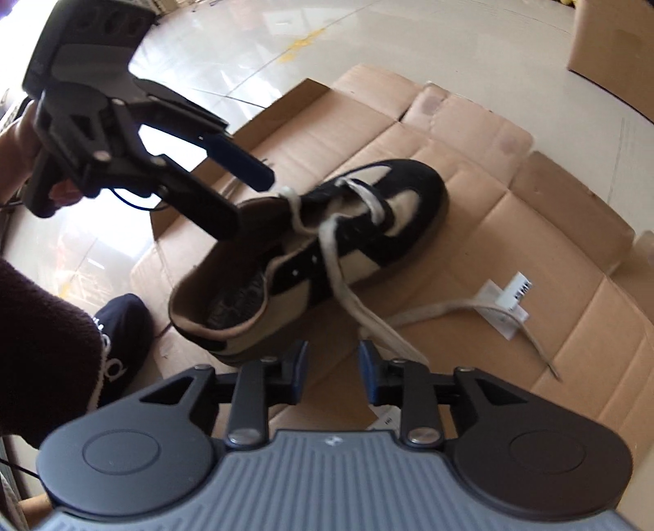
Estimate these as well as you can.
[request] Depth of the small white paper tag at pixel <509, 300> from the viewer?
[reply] 22.2 cm
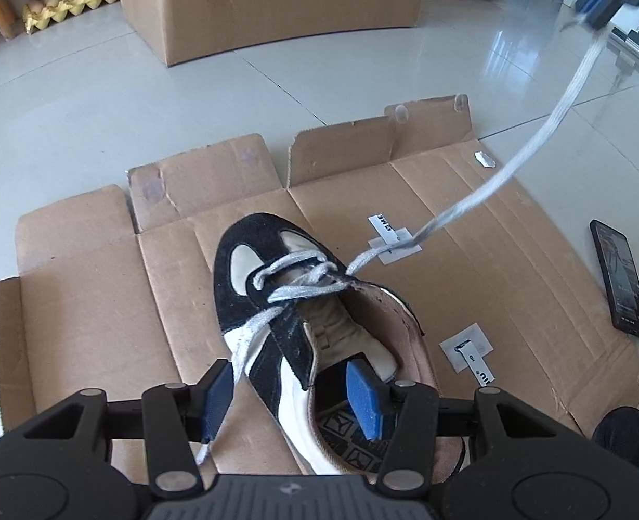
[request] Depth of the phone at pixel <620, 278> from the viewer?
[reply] 37.4 cm
